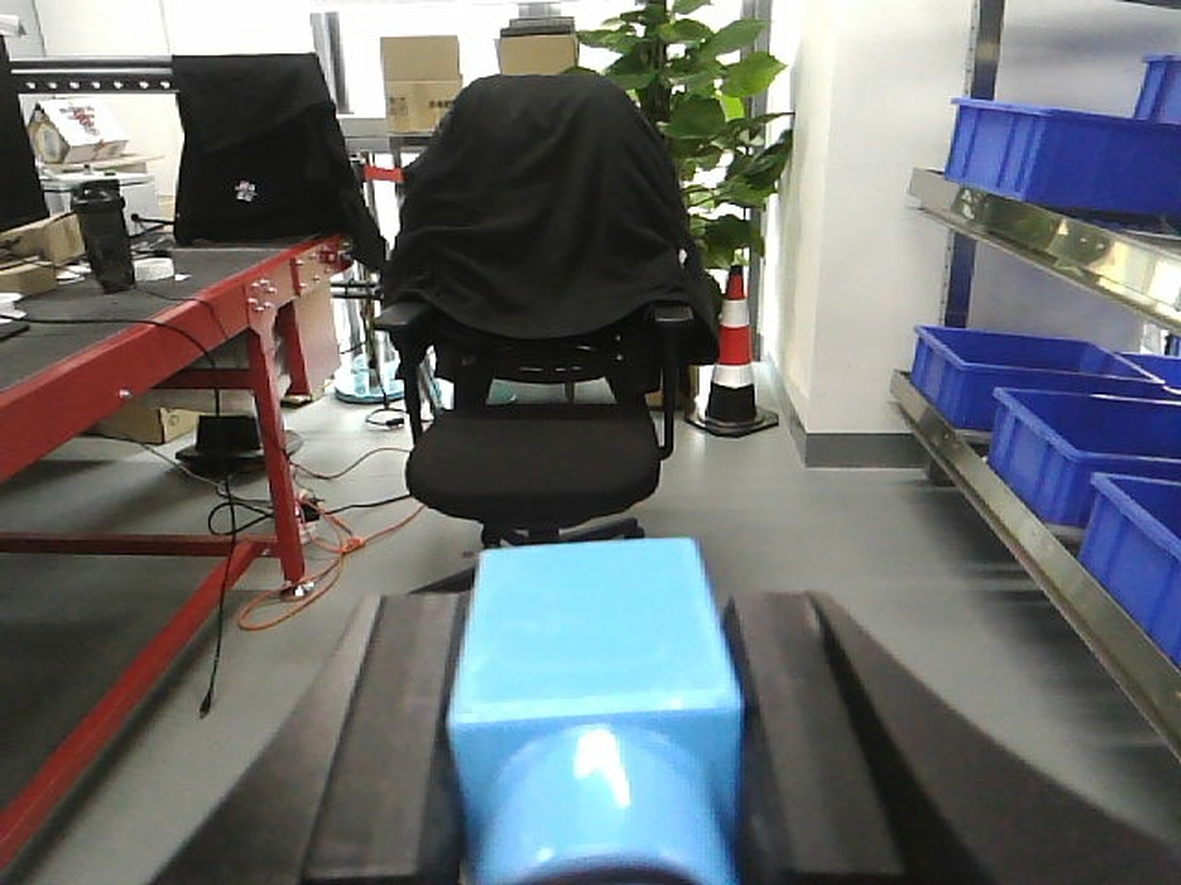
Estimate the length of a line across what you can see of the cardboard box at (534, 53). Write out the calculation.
Physical size ≈ 21.9 cm
Opposite edges: (499, 53), (576, 53)
Size in the image = 576 − 499 = 77 px
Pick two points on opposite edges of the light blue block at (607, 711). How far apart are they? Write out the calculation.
Physical size ≈ 2.6 cm
Opposite edges: (449, 711), (740, 711)
Size in the image = 740 − 449 = 291 px
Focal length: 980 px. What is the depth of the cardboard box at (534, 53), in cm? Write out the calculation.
Distance = focal length × physical size ÷ size in the image = 980 × 21.9 ÷ 77 = 278.7 cm
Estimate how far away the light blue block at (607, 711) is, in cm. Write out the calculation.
Distance = focal length × physical size ÷ size in the image = 980 × 2.6 ÷ 291 = 8.8 cm
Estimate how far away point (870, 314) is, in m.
2.467
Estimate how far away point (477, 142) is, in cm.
196.5
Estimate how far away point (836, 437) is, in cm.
259.5
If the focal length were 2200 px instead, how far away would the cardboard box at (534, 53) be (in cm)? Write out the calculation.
Distance = focal length × physical size ÷ size in the image = 2200 × 21.9 ÷ 77 = 625.7 cm
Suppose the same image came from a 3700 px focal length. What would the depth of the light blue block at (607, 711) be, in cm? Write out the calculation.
Distance = focal length × physical size ÷ size in the image = 3700 × 2.6 ÷ 291 = 33.1 cm
